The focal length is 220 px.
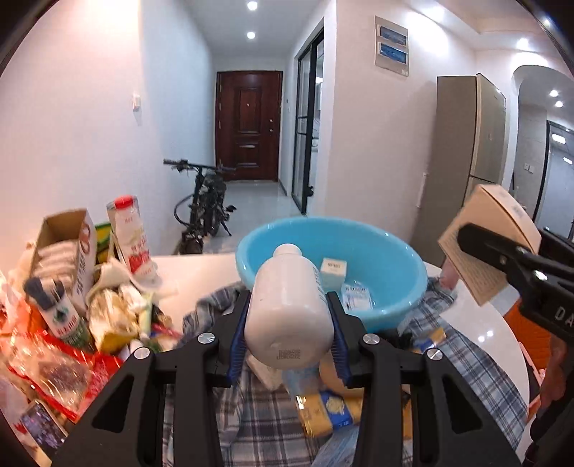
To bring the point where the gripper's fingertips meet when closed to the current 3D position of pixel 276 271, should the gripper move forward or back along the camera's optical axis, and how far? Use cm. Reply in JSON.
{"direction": "back", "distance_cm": 2.0}

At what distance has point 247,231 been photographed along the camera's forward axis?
2280mm

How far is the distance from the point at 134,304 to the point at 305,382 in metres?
0.302

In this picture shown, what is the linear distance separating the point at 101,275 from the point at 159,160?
1.375 metres

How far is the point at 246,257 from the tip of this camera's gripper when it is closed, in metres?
0.194

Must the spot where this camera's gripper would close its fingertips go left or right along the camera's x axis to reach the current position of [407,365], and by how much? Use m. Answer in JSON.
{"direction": "right", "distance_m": 0.044}

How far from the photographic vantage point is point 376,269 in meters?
0.415

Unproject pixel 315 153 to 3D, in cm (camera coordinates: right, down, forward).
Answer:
(34.7, -101.7, 243.4)

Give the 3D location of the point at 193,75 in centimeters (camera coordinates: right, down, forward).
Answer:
(-102.1, -181.4, 177.3)

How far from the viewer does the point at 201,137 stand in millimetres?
2557

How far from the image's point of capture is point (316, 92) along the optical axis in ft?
6.716

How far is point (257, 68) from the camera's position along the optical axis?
295.8cm

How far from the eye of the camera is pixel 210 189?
5.606 feet

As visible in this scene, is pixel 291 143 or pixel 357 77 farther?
pixel 291 143

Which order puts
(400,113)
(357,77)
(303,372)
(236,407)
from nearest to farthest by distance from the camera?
(236,407) < (303,372) < (357,77) < (400,113)

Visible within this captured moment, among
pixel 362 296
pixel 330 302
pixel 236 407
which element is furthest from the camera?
pixel 362 296

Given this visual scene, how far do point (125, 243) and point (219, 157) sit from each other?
3717 mm

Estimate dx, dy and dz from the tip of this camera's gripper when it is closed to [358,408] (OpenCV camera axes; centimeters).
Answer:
(8.3, 15.5, 5.4)

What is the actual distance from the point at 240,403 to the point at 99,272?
361 millimetres

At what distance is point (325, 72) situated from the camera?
4.305 ft

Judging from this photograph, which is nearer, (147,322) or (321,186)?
(147,322)

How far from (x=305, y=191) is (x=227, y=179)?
6.197 ft

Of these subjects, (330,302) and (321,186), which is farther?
(321,186)

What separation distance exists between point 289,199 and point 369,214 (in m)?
1.693

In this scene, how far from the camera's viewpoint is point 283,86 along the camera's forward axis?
316.4 centimetres

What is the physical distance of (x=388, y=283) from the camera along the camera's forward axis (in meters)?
0.380

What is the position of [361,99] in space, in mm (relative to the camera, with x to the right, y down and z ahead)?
(539, -995, 1269)
